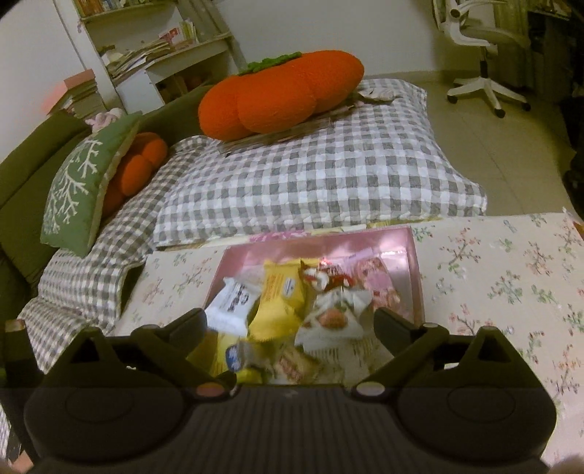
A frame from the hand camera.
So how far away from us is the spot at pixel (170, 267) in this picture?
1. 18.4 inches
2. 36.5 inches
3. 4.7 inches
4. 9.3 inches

1

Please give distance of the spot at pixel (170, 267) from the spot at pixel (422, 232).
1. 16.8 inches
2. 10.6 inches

1

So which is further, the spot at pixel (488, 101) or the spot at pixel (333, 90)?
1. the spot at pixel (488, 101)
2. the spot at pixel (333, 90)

1

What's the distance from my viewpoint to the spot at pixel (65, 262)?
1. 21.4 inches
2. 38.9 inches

1

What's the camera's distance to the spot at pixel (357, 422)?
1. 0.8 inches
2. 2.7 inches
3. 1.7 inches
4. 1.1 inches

3

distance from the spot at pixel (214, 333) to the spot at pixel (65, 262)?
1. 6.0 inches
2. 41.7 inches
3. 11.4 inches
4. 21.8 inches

4

